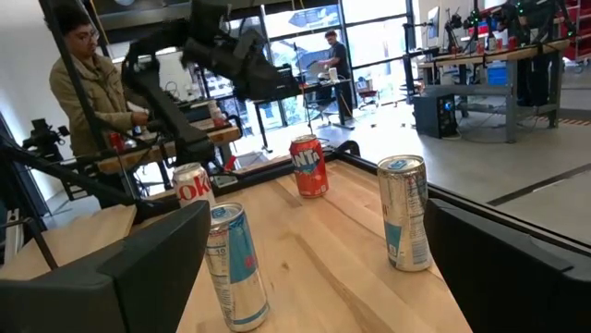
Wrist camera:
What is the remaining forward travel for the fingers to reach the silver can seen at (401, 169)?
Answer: 8.2 in
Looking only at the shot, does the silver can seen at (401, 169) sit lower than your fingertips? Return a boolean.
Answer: false
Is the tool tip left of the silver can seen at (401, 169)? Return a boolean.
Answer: true
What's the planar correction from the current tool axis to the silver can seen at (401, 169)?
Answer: right by 4.1 in, down by 2.4 in
